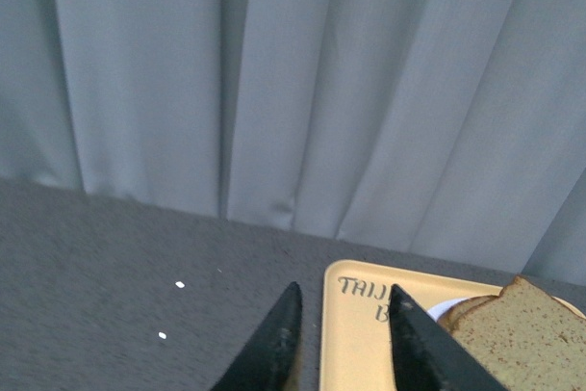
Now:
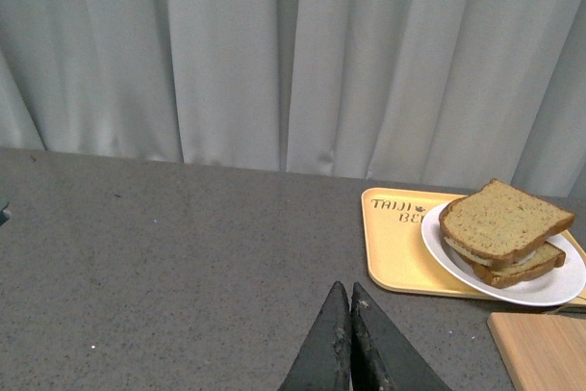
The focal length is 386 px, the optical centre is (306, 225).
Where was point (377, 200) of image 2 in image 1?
[348, 279]
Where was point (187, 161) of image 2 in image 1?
[88, 189]
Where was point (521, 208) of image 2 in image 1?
[564, 339]
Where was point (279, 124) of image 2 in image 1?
[219, 155]
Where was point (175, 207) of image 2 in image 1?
[40, 270]
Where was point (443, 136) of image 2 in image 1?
[447, 196]
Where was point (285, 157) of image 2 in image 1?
[226, 199]
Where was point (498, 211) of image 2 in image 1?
[530, 340]
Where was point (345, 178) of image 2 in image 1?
[308, 237]
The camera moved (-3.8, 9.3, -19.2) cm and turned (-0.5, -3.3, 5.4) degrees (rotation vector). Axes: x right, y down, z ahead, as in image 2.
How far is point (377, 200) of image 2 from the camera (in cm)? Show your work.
Match in image 1: (348, 279)
Lens distortion: small
Without the rotation = (348, 279) rotated by (0.5, 3.3, -5.4) degrees = (375, 271)
Disparity in y = 271 - 200 = 71 px
Pixels from centre = 271 - 225 = 46 px
Depth = (focal length * move down - pixels from centre * move ahead) / disparity = (386 * 9.3 - 46 * (-19.2)) / 71 = (3589.8 - (-883.2)) / 71 = 4473 / 71 = 63.0 cm
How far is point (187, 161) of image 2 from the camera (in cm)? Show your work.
Match in image 1: (88, 189)
Lens distortion: small
Without the rotation = (88, 189) rotated by (0.5, 3.3, -5.4) degrees = (114, 206)
Disparity in x = 114 - 187 = -73 px
Pixels from centre = 114 - 306 = -192 px
Depth = (focal length * move right - pixels from centre * move ahead) / disparity = (386 * (-3.8) - (-192) * (-19.2)) / (-73) = (-1466.8 - 3686.4) / (-73) = -5153.2 / (-73) = 70.6 cm
